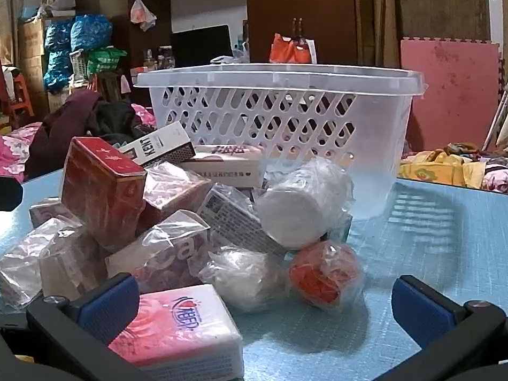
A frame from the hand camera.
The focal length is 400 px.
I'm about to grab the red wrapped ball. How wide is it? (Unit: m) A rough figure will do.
about 0.04 m
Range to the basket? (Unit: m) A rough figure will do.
about 0.34 m
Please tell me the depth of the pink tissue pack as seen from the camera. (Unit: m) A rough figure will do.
about 0.17 m
